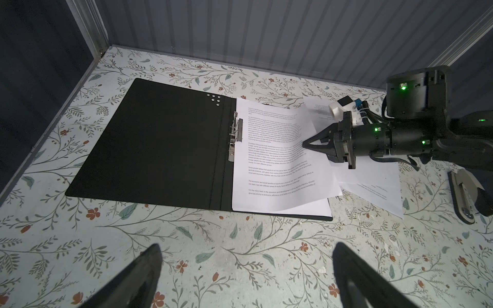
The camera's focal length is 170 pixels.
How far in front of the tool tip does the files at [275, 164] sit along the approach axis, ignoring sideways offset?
28.7 cm
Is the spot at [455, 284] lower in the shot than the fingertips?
yes
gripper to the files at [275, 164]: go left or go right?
right
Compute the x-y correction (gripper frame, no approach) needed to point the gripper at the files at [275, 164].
right 7.1 cm, then down 11.4 cm
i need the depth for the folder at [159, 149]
36.0 cm
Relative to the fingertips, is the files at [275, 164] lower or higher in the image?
higher
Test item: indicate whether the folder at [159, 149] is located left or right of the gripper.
left
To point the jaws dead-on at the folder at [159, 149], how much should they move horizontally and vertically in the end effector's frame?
left 17.7 cm, then down 6.6 cm
